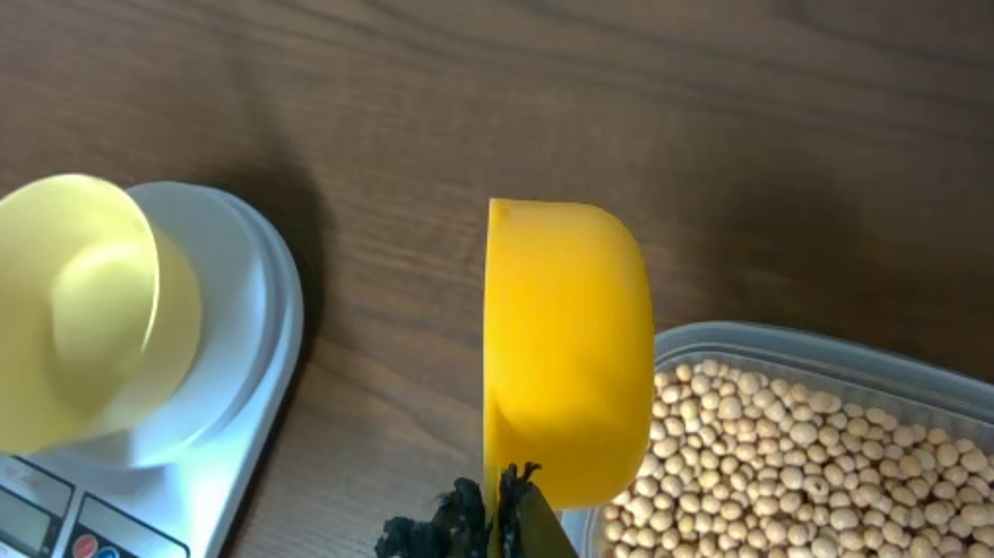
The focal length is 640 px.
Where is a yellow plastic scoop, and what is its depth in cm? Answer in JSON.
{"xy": [568, 313], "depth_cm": 11.3}
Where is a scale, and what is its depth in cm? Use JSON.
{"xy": [89, 523], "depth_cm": 30.2}
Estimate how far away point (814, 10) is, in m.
0.303
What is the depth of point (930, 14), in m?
0.290
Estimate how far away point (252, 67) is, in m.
0.375
